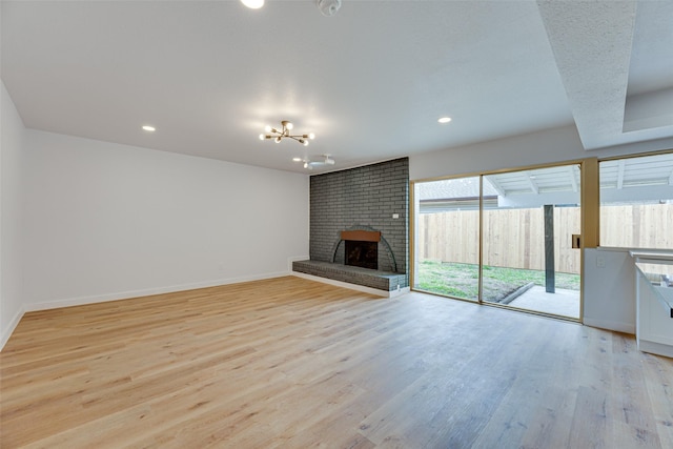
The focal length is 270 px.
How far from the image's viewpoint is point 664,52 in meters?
2.04

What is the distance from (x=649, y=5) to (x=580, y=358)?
277 centimetres

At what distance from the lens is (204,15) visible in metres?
1.64

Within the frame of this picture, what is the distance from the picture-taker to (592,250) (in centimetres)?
337

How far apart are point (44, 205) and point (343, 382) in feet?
15.7

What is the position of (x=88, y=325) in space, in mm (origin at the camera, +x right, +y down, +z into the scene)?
(-3010, 1227, 3287)

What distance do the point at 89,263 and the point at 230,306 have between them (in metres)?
2.30

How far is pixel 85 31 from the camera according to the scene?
1800 millimetres

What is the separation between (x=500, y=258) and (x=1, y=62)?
588cm

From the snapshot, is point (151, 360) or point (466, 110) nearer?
point (151, 360)

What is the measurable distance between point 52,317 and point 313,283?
3.96 m

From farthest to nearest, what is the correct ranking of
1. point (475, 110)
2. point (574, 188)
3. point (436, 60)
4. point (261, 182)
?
1. point (261, 182)
2. point (574, 188)
3. point (475, 110)
4. point (436, 60)

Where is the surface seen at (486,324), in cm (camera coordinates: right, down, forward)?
(188, 125, 339)

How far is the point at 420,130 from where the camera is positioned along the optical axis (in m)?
3.67

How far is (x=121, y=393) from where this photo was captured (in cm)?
198

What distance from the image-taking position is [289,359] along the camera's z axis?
8.24 ft

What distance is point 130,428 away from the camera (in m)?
1.64

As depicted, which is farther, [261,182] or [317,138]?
[261,182]

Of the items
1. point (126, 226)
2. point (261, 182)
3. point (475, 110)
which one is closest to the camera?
point (475, 110)

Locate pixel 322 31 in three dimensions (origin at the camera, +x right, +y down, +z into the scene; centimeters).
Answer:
(-9, -127, 177)

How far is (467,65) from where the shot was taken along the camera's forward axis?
2143 millimetres

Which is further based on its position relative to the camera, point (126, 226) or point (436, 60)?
point (126, 226)

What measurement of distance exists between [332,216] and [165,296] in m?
3.71
